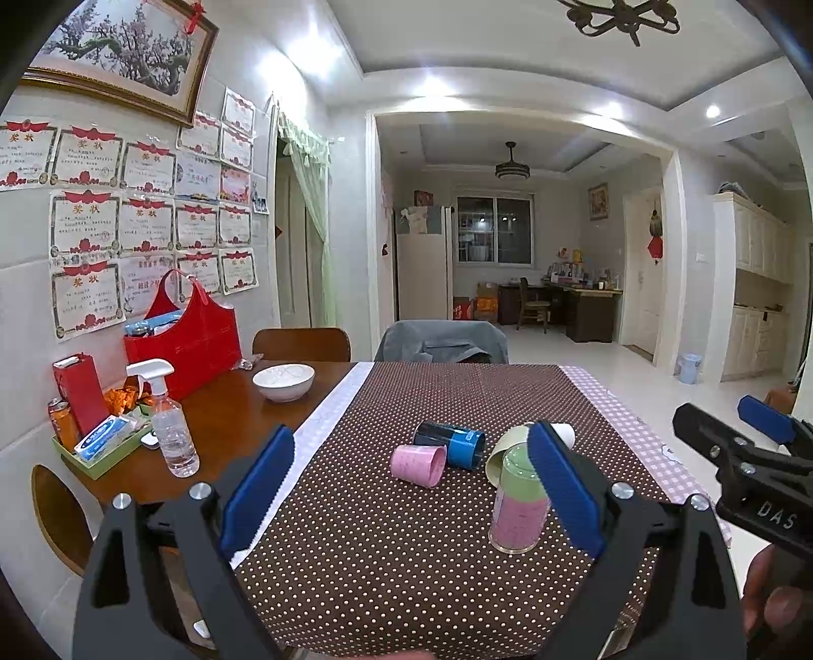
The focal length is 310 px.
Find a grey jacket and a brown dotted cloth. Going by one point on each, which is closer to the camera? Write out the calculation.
Grey jacket: at (442, 343), depth: about 124.0 cm
Brown dotted cloth: at (407, 559), depth: about 30.8 cm
Depths: 30.8 < 124.0
Closer to the camera: brown dotted cloth
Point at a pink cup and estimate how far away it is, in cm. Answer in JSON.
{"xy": [419, 465], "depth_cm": 43.2}
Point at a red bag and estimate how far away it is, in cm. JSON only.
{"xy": [188, 340], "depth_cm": 77.0}
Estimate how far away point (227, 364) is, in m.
0.96
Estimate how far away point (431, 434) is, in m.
0.49
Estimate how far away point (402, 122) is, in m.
2.48
